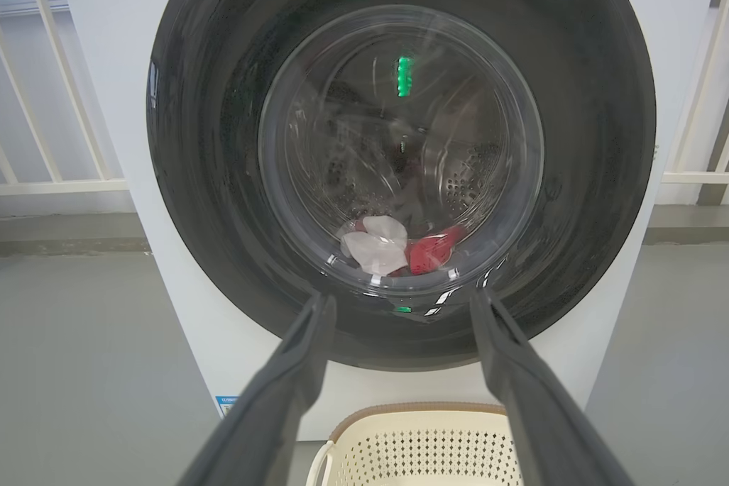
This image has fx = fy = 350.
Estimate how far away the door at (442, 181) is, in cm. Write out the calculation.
Actual size ≈ 45.6 cm
Edges: (157, 181), (646, 181)
Size in pixels = 646 - 157 = 489 px
Distance from the camera = focal length × actual size / size in pixels = 350 × 45.6 / 489 = 32.6 cm
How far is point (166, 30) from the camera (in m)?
0.266
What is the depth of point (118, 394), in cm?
63.0
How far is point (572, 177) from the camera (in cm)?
33.2
